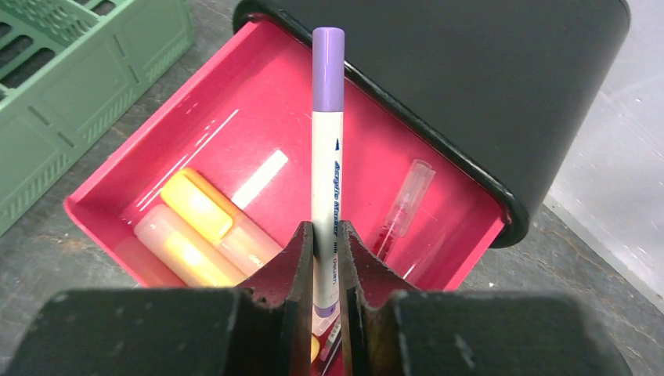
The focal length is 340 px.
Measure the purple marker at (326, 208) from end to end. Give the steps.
True size ≈ 12.4 cm
Opposite edges: (325, 316), (328, 27)
Size in pixels = √((328 - 325)² + (316 - 27)²) = 289 px
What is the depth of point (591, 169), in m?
0.351
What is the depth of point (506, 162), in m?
0.160
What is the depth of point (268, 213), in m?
0.192
